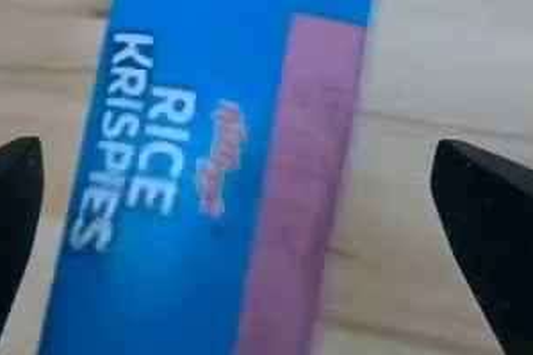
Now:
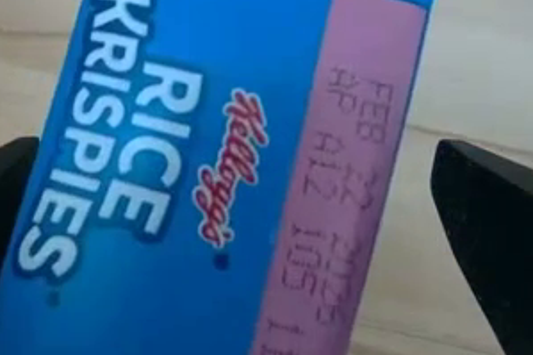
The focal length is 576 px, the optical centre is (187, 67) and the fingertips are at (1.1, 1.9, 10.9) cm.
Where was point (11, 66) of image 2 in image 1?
[55, 100]
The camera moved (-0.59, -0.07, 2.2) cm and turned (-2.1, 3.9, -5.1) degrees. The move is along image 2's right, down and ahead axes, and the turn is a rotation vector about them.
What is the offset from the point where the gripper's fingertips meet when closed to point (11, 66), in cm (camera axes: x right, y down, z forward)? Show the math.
Same point in image 1: (55, 100)
Lens distortion: small
Corrected for the turn = (55, 100) rotated by (2.1, -3.9, 5.1) degrees = (12, 65)
Parallax in x = 12 − 11 = 1 px, too small to triangulate
Depth ≈ 19.9 cm
Right of the camera = (x − centre x) × depth / focal length = (11 − 187) × 19.9 / 576 = -6.1 cm
Down from the camera = (y − centre y) × depth / focal length = (66 − 67) × 19.9 / 576 = 0.0 cm
Offset = (right, down, depth) − fingertips = (-6.1, 0.0, 19.9) − (1.1, 1.9, 10.9) = (-7.2, -1.9, 9.0) cm
Would closing now pinch that exact spot? no
